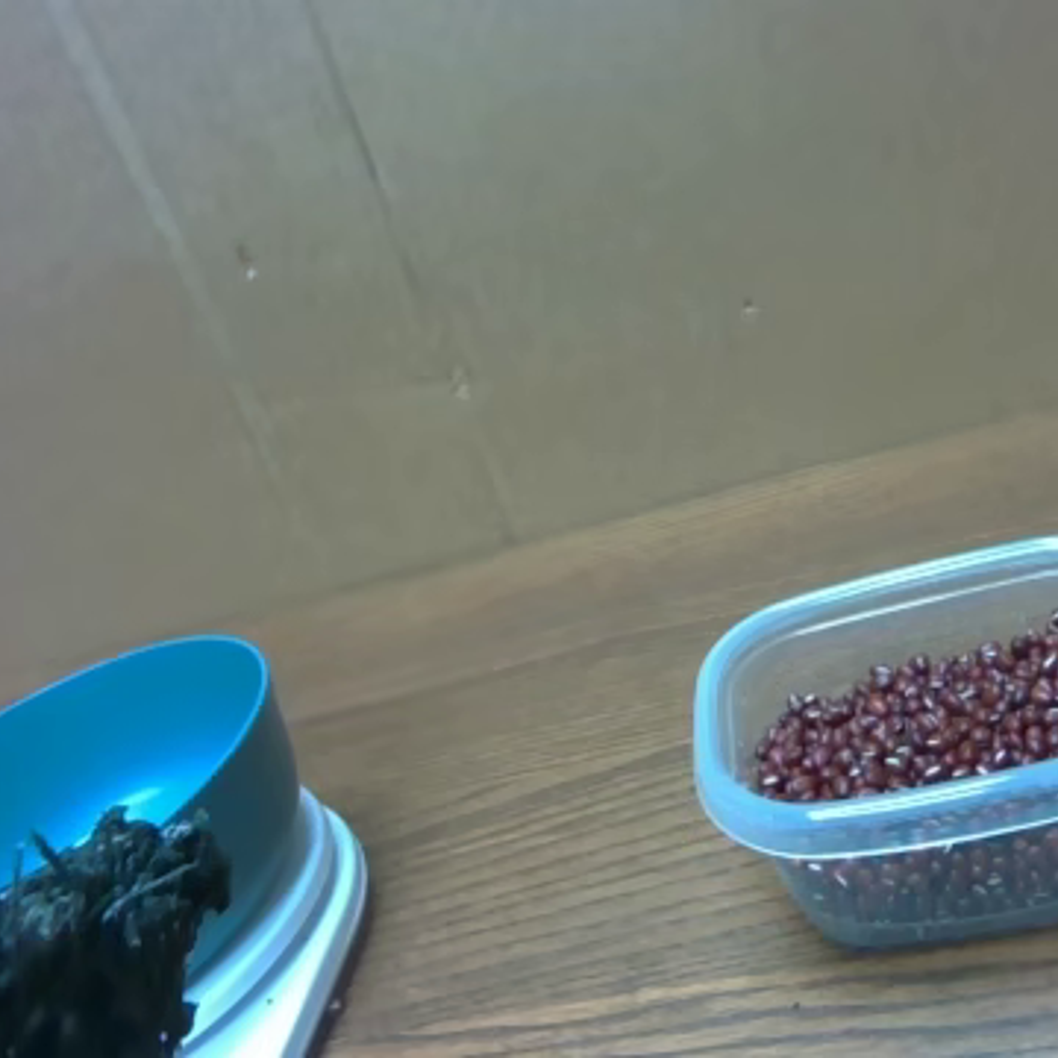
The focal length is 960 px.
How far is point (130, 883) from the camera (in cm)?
8.3
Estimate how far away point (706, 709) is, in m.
0.307
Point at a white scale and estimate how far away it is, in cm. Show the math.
Position in the image: (260, 988)
Endpoints: (247, 923), (340, 979)
Span in the image = √((340 - 247)² + (979 - 923)²) = 109 px
Physical span ≈ 3.9 cm
Depth = focal length · physical span / span in the image = 960 · 3.9 / 109 = 34.3 cm
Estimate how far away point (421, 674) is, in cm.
53.4
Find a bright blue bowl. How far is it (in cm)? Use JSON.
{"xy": [157, 736], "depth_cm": 40.8}
